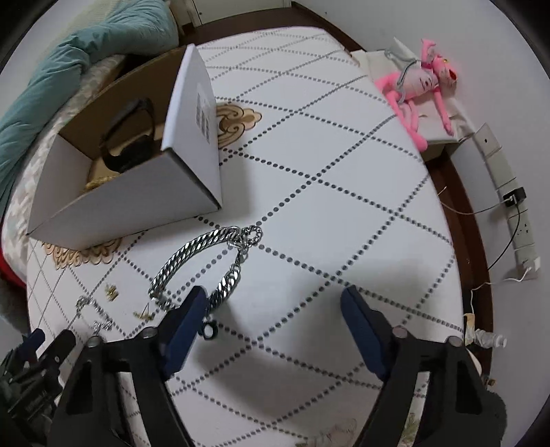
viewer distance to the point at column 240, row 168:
0.150 m.
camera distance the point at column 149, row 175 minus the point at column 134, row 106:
-0.027 m.
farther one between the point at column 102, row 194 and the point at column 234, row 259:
The point at column 234, row 259.
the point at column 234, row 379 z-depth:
0.113 m.
